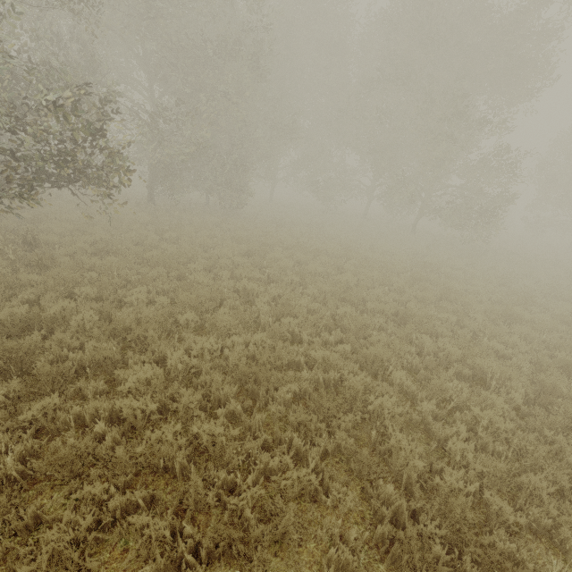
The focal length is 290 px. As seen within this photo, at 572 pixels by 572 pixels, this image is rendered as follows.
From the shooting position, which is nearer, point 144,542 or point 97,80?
point 144,542

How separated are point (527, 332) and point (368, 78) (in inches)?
717

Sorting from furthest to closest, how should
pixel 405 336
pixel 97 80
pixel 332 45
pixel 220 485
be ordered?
pixel 332 45 > pixel 97 80 > pixel 405 336 > pixel 220 485

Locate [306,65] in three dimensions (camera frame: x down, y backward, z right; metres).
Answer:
(-17.98, -23.34, 1.64)

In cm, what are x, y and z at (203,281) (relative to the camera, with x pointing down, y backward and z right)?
(-16, -902, -261)

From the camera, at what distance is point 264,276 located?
10211 millimetres

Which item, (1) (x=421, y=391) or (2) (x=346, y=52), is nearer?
(1) (x=421, y=391)

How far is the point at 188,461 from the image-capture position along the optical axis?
3.88 metres

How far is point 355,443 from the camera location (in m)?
4.60

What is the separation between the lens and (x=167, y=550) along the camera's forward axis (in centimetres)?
307

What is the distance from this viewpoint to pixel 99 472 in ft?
11.8

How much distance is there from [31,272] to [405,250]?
17.0m

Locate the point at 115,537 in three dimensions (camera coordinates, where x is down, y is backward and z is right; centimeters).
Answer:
(264, -300, -178)

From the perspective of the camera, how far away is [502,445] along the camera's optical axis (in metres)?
4.71

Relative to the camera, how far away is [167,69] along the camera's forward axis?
17.4m

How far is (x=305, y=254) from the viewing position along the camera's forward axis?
44.4 ft

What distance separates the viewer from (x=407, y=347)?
701cm

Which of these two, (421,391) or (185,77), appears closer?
(421,391)

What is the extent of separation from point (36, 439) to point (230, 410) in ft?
8.44

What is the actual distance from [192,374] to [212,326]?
4.27ft

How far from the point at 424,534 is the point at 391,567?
0.51 metres

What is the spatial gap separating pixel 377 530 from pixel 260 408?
7.79ft

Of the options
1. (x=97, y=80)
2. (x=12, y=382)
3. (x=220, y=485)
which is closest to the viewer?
(x=220, y=485)
